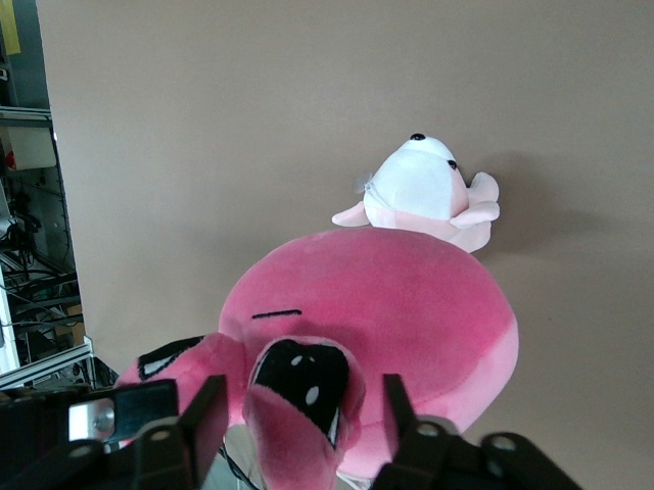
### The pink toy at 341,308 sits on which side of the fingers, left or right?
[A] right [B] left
A

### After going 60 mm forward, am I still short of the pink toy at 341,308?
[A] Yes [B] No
B

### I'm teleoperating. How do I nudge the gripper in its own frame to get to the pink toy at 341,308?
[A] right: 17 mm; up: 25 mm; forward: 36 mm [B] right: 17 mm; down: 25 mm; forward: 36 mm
A

